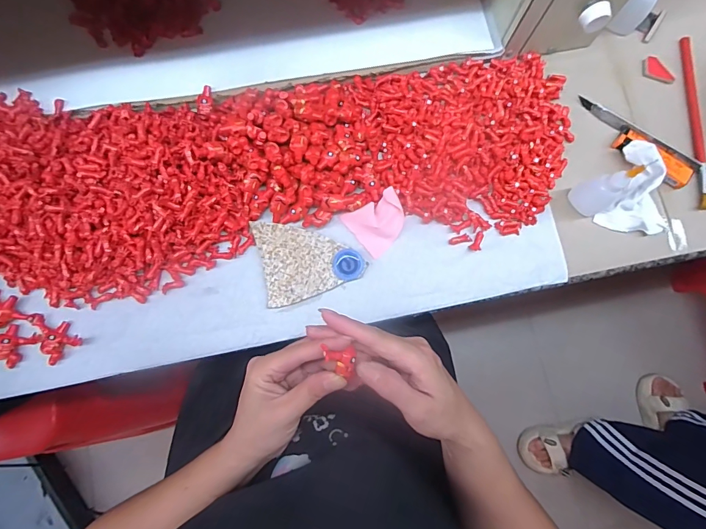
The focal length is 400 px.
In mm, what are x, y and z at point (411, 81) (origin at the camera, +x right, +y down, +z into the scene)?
(61, -191, 425)

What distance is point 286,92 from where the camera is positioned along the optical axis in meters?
0.404

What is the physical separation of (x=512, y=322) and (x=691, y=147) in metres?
0.722

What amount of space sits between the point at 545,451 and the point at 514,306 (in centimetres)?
36.7

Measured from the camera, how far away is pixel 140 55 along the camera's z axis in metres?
0.410

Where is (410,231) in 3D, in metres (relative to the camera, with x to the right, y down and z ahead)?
(0.058, -0.033, 0.411)

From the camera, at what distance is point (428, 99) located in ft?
1.389

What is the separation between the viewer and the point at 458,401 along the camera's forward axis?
0.967 ft

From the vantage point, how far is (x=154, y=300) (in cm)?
38.7

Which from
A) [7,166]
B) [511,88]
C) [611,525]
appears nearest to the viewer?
[7,166]

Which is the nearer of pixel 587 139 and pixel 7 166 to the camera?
pixel 7 166

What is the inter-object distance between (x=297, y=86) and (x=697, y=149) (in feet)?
1.400

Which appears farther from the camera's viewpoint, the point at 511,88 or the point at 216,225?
the point at 511,88

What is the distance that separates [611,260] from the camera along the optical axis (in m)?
0.413

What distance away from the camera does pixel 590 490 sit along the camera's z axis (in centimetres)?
104.0

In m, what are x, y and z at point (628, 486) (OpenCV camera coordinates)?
(0.601, 0.484, 0.890)

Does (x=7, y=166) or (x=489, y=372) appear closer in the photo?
(x=7, y=166)

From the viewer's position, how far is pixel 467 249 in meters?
0.408

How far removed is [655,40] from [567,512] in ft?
3.599

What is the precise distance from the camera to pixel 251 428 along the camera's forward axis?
29.8 centimetres

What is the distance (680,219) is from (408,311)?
0.311 metres

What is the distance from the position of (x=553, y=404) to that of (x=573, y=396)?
54 mm

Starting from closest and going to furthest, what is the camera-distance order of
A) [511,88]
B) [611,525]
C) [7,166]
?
1. [7,166]
2. [511,88]
3. [611,525]
